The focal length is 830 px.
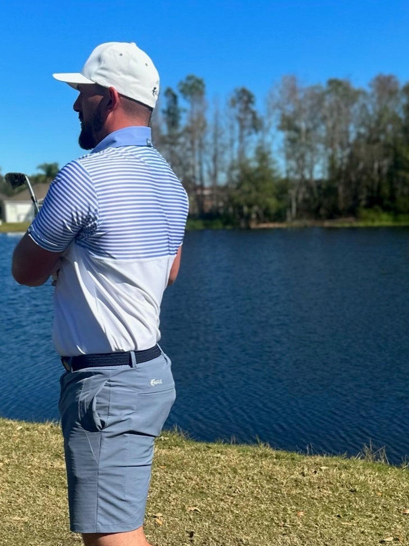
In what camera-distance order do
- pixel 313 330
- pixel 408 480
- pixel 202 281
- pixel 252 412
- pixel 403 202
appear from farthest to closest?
pixel 403 202
pixel 202 281
pixel 313 330
pixel 252 412
pixel 408 480

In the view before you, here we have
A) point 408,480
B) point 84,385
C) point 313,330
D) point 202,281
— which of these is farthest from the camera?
point 202,281

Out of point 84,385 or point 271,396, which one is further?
point 271,396

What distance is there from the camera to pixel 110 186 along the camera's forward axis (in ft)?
8.64

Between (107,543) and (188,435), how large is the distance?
623 cm

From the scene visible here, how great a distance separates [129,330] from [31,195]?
815 mm

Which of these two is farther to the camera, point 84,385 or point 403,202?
point 403,202

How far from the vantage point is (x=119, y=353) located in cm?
267

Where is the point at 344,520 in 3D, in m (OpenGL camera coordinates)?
(0.80, -1.43, -4.74)

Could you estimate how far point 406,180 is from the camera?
246 ft

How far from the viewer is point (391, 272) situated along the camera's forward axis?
31077 mm

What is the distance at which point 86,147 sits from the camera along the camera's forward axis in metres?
2.92

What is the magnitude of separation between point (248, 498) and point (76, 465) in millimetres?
2686

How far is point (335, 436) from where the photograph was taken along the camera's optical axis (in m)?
9.68

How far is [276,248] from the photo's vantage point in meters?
48.1

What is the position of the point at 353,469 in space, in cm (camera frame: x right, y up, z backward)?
(106, -139, -587)

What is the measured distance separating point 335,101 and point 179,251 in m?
80.9

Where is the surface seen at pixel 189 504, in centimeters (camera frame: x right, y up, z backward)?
(-9, -143, -505)

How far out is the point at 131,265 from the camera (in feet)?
8.73

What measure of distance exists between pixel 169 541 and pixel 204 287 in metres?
23.5

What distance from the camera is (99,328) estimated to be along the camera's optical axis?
8.69ft

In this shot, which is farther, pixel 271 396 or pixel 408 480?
pixel 271 396

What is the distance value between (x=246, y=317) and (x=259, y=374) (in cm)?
687
